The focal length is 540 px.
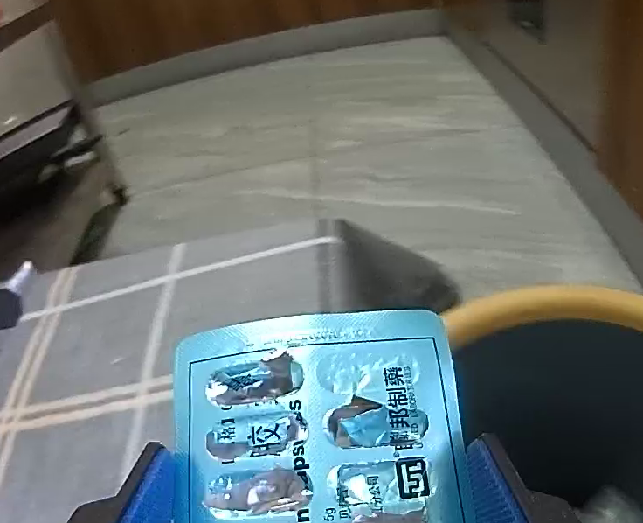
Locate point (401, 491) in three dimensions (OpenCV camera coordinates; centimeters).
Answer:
(1.7, 4.7, 10.4)

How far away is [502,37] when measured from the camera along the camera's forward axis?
1.03 meters

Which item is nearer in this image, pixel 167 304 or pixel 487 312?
pixel 487 312

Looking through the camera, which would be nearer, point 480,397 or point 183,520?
point 183,520

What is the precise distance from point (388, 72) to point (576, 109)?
0.74m

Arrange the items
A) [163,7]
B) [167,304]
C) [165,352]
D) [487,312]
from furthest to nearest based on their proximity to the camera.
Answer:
[163,7]
[167,304]
[165,352]
[487,312]

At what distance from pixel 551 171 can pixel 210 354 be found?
0.90m

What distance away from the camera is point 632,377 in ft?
0.98

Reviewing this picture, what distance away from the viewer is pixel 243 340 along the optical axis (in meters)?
0.13

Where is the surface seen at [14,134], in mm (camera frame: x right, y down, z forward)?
(-631, -277, 965)

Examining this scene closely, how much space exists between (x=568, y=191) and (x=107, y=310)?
0.74 metres

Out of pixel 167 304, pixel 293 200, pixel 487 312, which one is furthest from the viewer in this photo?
pixel 293 200

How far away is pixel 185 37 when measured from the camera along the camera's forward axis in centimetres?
159.8

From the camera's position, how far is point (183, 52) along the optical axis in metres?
1.63

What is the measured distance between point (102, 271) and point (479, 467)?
457 mm

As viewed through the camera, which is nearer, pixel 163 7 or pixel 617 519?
pixel 617 519

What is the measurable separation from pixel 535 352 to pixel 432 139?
2.643 feet

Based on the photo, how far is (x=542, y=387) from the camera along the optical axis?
32.8cm

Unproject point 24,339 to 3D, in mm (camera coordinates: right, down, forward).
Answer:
(-271, 65, 433)

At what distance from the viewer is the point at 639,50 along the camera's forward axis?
1.679ft

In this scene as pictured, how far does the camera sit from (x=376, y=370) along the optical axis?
0.397ft

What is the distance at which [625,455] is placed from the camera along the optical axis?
1.075 feet

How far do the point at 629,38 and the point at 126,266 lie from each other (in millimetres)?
615
